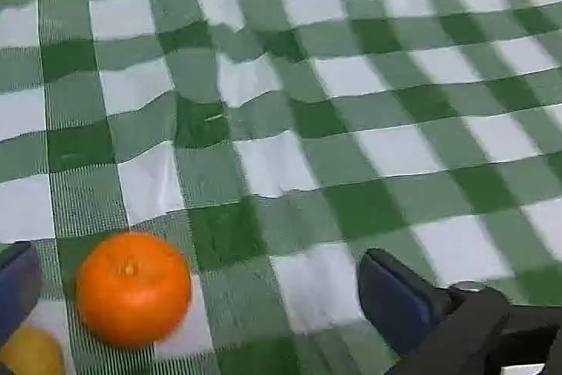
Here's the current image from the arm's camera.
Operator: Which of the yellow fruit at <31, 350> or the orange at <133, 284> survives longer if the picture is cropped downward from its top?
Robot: The yellow fruit
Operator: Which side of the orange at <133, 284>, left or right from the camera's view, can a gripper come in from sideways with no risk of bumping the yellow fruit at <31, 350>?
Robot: Right
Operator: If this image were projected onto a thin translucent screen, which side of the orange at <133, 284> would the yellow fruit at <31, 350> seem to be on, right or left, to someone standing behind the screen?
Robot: Right
